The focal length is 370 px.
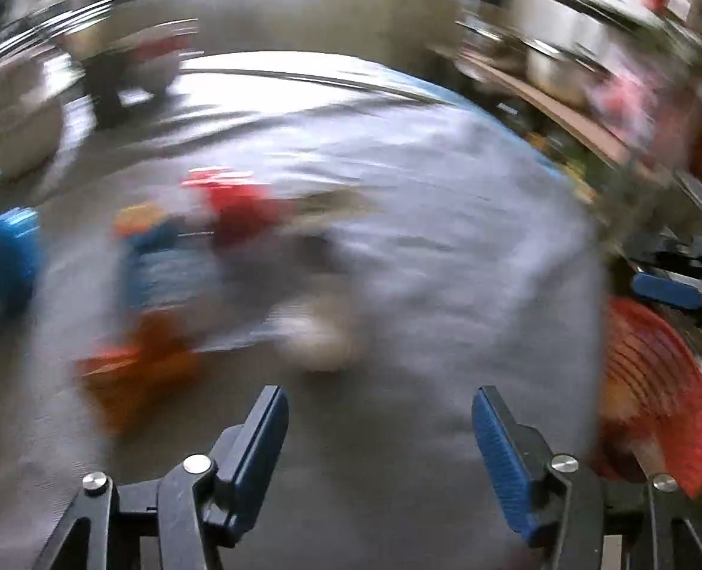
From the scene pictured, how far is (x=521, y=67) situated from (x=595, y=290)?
0.819 m

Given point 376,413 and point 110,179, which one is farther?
point 110,179

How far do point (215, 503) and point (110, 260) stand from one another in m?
0.248

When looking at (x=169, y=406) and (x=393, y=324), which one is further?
(x=393, y=324)

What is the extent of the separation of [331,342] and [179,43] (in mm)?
495

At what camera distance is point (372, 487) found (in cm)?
16.4

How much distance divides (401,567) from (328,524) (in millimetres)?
42

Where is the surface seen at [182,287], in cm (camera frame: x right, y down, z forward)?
(-9.2, 0.1, 18.5)

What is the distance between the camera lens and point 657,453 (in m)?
0.288

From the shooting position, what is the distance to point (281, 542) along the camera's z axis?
142mm

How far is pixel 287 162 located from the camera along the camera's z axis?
33.9cm

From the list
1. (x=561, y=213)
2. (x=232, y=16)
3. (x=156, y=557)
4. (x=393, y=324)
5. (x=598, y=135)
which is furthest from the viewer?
(x=232, y=16)

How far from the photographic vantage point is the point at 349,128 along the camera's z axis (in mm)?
394

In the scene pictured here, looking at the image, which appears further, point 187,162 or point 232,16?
point 232,16

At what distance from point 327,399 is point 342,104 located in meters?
0.387

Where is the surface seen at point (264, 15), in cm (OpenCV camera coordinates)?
(-36.6, -108.5, 115.4)

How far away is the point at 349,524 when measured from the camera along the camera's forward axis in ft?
0.495

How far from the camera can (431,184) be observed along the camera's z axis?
0.336 m

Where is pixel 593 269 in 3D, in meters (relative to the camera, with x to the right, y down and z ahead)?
(0.214, -0.016, 0.274)

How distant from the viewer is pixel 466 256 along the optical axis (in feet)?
0.904

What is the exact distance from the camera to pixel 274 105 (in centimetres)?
42.7

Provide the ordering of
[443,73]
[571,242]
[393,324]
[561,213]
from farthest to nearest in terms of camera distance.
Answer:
[443,73]
[561,213]
[571,242]
[393,324]

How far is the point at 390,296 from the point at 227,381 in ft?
0.386
